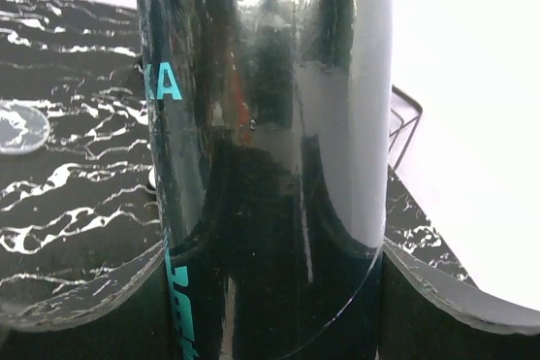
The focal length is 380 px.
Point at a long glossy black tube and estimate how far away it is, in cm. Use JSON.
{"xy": [266, 48], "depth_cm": 7.7}
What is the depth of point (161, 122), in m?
0.089
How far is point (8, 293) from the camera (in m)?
0.294
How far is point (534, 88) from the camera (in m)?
0.507
